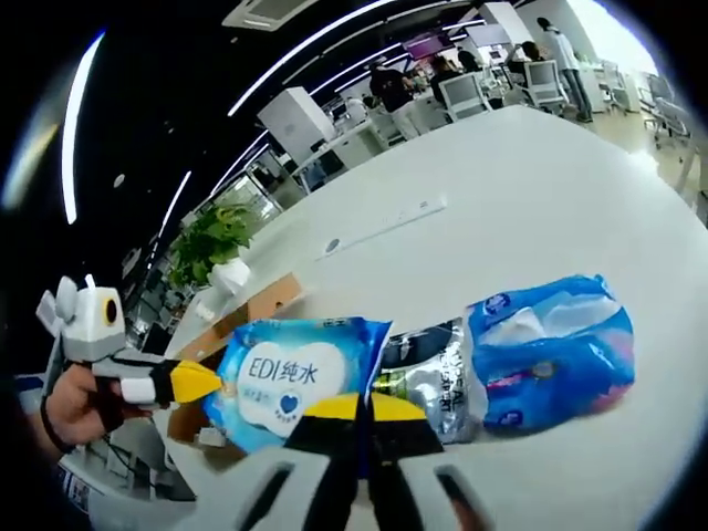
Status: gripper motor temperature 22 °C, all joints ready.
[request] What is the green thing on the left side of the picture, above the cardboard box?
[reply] It is a leafy plant in a white pot.
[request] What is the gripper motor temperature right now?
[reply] The gripper motor temperature is 22 °C.
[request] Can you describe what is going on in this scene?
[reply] A gripper with yellow tips is over a white table holding several soft plastic packs, and a hand on the left holds a second, similar gripper against one of them. Farther back, people are standing and sitting around desks and chairs.
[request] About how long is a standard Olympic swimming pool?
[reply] A standard Olympic swimming pool is 50 metres long.
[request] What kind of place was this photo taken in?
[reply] It looks like a busy open-plan office with a dark ceiling and long strip lights.
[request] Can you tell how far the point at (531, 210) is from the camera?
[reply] It's 245 mm away.
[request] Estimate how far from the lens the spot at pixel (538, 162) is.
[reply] Somewhere near 294 mm.
